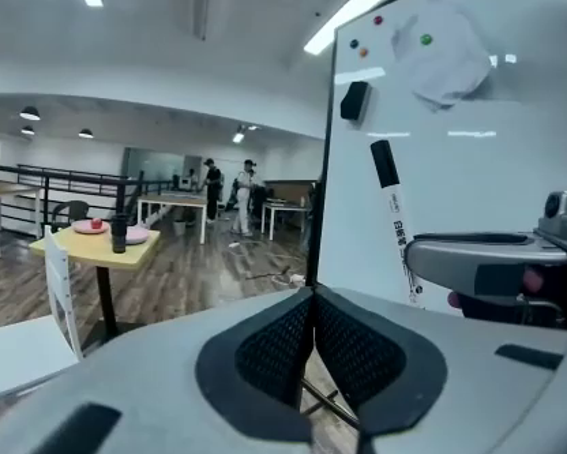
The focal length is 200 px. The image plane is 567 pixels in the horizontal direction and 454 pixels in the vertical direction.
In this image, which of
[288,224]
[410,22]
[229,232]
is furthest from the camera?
[288,224]

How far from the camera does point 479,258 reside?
0.289ft

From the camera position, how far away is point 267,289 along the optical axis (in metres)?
2.327

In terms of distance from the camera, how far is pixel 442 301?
0.350m

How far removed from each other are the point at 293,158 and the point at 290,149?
0.841ft

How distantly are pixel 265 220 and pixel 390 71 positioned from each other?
4516mm

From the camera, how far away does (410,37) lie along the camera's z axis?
0.311 m

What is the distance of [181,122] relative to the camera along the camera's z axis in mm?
4208

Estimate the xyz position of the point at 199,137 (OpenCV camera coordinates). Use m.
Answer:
(-2.038, -2.053, 4.458)

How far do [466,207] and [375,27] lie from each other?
555mm

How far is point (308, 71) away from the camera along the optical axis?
2925 millimetres

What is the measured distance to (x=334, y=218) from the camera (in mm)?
579

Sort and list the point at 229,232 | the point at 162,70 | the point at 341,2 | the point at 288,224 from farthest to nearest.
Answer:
1. the point at 288,224
2. the point at 229,232
3. the point at 162,70
4. the point at 341,2

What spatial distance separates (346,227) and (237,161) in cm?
488.4

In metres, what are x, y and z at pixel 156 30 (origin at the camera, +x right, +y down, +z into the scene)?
(-1.977, -2.681, 1.938)

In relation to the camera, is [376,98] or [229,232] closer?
[376,98]

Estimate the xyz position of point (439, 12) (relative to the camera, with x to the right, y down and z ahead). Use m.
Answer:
(0.359, -0.485, 0.234)

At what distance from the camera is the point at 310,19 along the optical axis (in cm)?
179.0

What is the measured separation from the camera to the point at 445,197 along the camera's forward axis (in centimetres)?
33.4

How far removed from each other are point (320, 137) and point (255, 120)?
3.924ft

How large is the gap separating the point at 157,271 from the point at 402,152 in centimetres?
270.4

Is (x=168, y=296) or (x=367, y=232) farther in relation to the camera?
(x=168, y=296)

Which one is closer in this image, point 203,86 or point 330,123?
point 330,123
